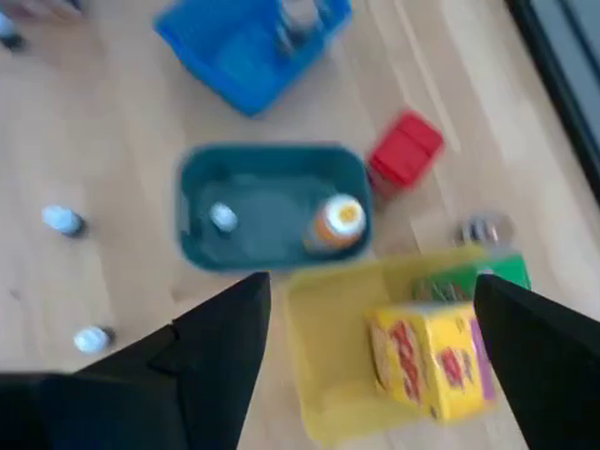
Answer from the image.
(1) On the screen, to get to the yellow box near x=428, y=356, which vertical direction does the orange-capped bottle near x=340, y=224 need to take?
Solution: down
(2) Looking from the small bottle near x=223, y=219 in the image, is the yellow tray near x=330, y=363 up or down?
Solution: down
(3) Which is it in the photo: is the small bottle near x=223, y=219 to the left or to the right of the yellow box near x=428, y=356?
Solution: left
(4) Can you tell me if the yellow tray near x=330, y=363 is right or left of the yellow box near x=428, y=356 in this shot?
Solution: left
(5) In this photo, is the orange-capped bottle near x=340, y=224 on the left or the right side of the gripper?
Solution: left
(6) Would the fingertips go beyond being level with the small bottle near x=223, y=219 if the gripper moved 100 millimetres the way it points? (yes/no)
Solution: no
